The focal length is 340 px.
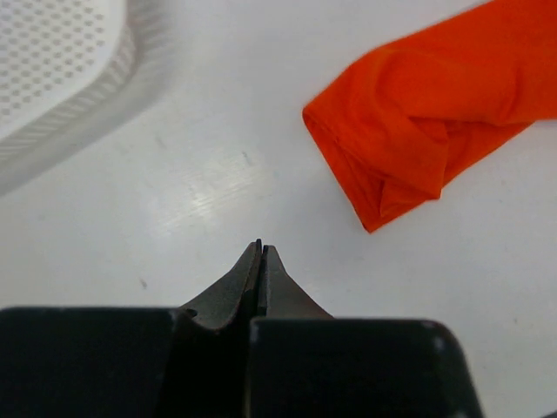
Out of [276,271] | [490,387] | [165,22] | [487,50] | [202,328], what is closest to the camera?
[202,328]

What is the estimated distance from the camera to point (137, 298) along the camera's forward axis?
0.348 metres

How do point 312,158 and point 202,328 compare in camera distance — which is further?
point 312,158

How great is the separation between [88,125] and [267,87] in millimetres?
182

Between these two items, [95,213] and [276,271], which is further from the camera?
[95,213]

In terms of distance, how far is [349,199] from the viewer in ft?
1.070

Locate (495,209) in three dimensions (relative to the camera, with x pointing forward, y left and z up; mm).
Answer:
(346, -224, 2)

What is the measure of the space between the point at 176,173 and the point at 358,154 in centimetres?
17.8

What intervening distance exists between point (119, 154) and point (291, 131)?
0.566 ft

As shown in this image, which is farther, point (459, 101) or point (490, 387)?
point (490, 387)

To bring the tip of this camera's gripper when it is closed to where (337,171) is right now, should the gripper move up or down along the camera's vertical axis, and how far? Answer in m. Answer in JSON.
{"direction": "up", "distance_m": 0.056}

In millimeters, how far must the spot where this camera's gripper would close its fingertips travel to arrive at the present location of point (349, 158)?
198

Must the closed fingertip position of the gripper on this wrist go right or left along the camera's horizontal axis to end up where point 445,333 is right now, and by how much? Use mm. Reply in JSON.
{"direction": "right", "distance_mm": 23}

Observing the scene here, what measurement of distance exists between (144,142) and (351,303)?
0.872 feet

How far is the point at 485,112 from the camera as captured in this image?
324 mm

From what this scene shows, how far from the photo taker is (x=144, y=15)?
1.084ft

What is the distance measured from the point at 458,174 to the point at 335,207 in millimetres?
128

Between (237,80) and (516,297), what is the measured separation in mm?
364

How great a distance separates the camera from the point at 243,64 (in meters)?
0.334

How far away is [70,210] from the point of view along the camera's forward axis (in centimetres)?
34.1

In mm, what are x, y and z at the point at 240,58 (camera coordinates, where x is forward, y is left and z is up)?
(334, 36, 150)

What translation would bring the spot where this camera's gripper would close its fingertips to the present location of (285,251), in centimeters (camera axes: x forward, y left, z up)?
(19.7, -1.4, -2.3)

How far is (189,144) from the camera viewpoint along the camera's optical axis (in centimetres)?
33.9

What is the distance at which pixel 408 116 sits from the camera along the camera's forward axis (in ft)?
1.022

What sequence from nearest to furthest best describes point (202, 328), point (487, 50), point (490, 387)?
1. point (202, 328)
2. point (487, 50)
3. point (490, 387)

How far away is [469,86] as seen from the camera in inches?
12.17

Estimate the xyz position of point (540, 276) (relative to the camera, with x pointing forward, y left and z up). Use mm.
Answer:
(351, -275, -68)
